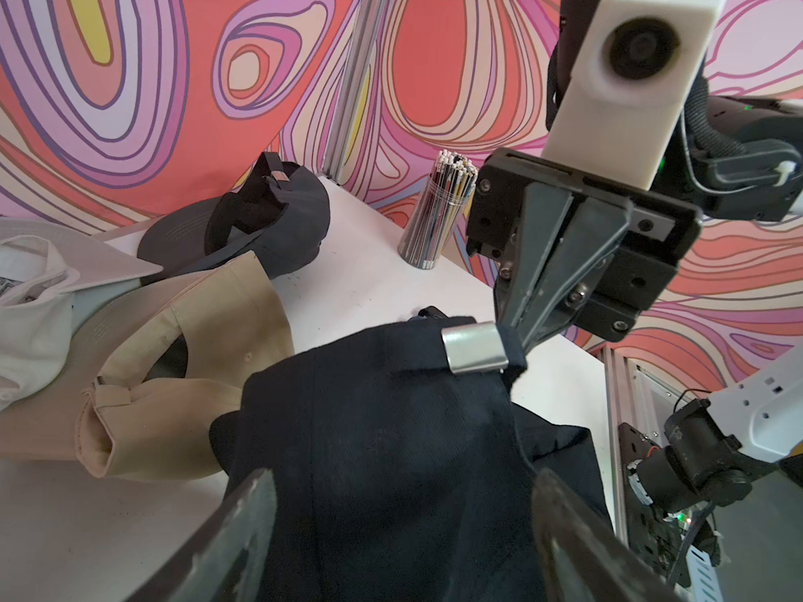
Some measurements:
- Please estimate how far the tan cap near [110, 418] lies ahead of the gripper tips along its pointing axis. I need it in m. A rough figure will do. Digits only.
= 0.08
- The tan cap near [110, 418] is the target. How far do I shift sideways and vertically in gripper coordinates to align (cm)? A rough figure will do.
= left 17, then down 6
